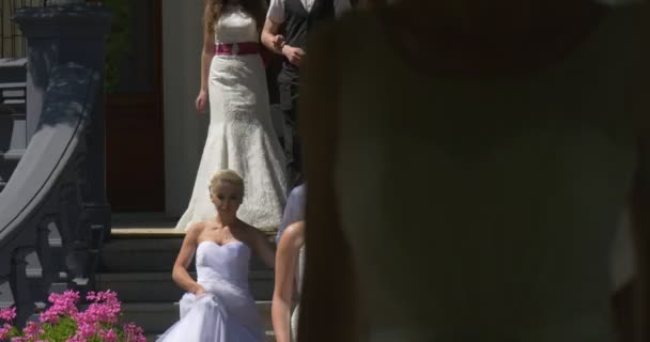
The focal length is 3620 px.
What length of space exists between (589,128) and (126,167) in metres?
25.1

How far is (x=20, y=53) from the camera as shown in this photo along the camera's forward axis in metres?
26.2

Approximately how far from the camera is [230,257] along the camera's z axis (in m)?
17.3

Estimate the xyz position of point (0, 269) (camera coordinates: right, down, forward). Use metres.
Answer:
(-1.72, 0.52, 19.14)

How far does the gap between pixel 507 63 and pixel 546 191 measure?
0.46 feet

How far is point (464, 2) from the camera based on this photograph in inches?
139

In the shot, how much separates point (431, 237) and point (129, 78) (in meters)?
25.0

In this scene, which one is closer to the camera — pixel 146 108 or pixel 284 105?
pixel 284 105

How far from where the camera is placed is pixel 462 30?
141 inches

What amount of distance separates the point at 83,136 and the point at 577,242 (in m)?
16.9

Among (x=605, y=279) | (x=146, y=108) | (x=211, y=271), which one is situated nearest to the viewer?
(x=605, y=279)

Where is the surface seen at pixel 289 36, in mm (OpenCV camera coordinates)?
(-190, -714, 19250)

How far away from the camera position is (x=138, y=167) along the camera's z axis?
2852cm

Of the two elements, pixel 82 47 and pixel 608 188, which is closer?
pixel 608 188

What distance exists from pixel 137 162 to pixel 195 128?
2265 mm

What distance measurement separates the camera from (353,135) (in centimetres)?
358

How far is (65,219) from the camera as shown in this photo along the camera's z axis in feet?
65.4

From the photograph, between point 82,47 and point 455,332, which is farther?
point 82,47

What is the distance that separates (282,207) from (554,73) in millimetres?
17786

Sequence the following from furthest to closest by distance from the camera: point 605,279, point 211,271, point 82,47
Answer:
point 82,47 > point 211,271 > point 605,279

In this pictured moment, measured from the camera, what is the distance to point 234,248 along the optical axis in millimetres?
17359

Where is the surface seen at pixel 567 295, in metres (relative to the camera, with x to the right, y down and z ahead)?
(0.24, 0.12, 3.52)

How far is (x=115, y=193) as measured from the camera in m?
28.4
